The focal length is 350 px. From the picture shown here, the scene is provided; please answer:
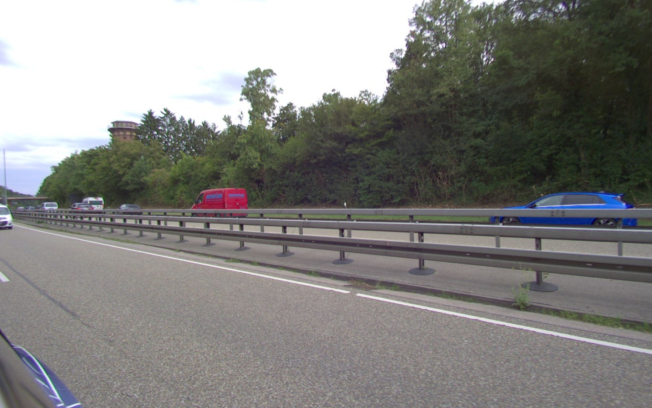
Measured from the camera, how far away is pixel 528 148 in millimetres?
21709

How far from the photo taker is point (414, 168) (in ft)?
81.6

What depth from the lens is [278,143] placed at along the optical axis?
44900 mm

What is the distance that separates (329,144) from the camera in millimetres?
29050

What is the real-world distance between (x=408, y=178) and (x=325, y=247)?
1845cm

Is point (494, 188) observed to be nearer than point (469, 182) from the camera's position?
Yes

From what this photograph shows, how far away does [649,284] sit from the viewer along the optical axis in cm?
518

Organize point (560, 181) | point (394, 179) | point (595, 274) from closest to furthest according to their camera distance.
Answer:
point (595, 274) < point (560, 181) < point (394, 179)

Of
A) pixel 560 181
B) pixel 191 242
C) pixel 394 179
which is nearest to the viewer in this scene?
pixel 191 242

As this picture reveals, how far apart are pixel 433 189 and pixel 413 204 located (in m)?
1.80

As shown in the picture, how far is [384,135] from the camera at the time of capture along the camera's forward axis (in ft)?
116

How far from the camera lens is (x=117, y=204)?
71.5 m

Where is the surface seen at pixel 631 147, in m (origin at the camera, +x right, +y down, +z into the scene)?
(18.77, -3.40, 21.71)

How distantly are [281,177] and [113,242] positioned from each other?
21084 millimetres

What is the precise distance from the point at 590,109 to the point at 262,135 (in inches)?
1057

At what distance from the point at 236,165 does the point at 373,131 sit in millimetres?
18296

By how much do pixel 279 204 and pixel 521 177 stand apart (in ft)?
72.0

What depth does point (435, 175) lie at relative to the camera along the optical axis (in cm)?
2440

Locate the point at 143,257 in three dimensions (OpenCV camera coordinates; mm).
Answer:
(-5387, 1537, 10279)

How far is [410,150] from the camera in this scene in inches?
982

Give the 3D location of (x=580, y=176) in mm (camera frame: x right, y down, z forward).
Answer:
(14207, -1491, 19676)

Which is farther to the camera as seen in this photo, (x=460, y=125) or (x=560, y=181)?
(x=460, y=125)

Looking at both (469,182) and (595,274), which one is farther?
(469,182)
